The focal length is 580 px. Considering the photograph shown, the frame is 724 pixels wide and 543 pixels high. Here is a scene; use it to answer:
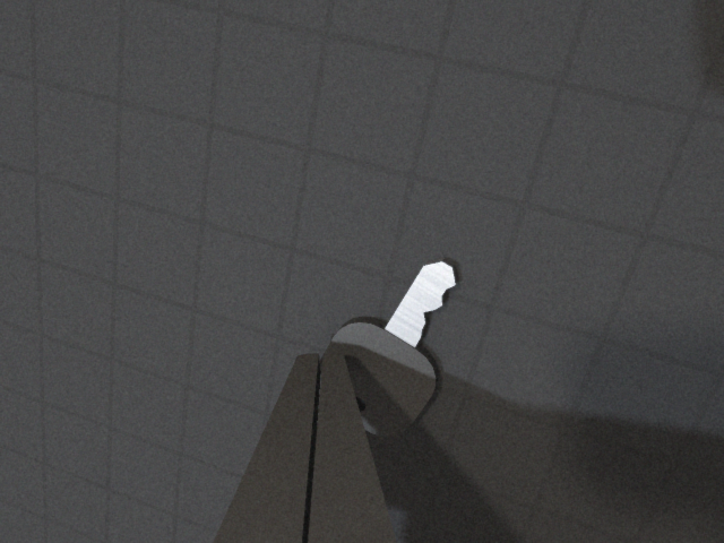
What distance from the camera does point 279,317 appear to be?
142mm

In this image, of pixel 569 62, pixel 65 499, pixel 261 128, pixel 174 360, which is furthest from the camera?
pixel 65 499

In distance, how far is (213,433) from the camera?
160 mm

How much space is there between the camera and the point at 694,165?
107mm

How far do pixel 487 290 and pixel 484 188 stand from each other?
22mm

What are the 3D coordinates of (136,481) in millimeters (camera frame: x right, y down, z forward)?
(-68, 64, 175)

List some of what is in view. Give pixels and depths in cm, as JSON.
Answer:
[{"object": "key", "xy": [395, 354], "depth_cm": 13.2}]

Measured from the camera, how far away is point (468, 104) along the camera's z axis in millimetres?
114

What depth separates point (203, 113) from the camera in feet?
0.43

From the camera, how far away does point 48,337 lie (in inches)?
6.52

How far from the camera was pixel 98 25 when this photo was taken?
5.11 inches

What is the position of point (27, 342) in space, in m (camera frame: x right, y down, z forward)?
(-0.098, 0.021, 0.168)

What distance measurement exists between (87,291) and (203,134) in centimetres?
5.8

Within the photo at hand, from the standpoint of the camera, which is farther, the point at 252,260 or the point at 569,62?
the point at 252,260

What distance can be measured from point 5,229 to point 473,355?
0.422 feet

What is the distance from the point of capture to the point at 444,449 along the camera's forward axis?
141 millimetres

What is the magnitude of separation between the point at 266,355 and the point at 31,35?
94 mm

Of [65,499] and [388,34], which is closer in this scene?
[388,34]
